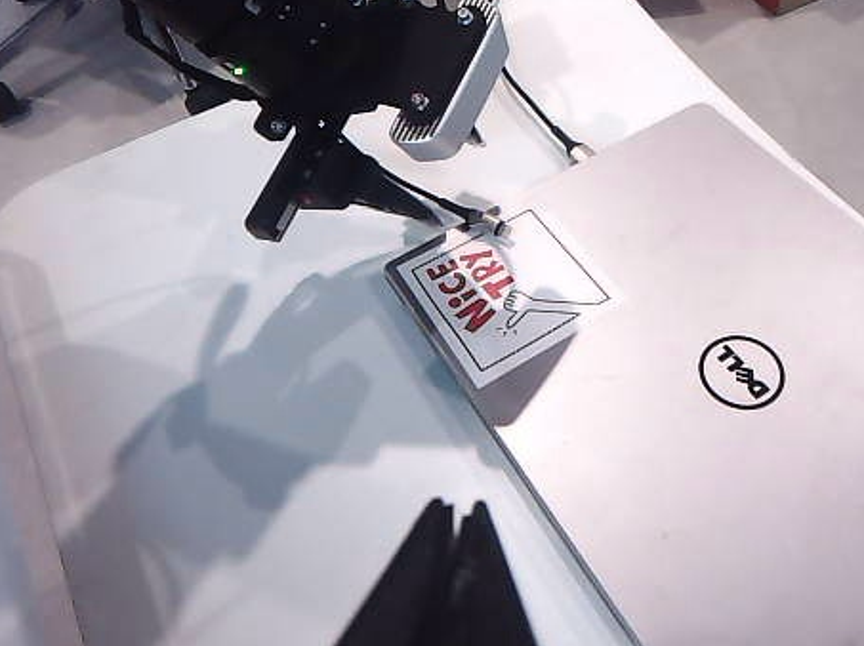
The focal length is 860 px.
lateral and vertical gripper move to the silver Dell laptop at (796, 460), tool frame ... right by 4.6 inches / down by 8.6 inches
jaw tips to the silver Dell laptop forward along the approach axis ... 8.2 inches
